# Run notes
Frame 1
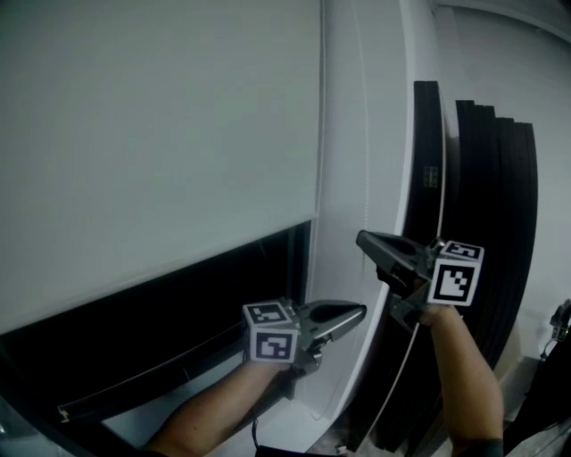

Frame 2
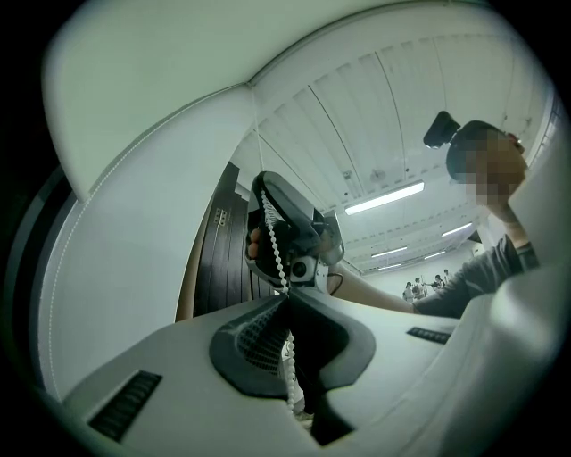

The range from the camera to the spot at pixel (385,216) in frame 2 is 2.59 meters.
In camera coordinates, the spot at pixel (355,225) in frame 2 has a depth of 2.98 meters.
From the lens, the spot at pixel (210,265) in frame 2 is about 0.31 meters away.
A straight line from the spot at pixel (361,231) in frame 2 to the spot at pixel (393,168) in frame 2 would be 1.98 meters long.
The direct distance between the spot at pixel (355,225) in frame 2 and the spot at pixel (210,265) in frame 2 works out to 3.22 meters.
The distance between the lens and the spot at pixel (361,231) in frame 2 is 3.23 meters.
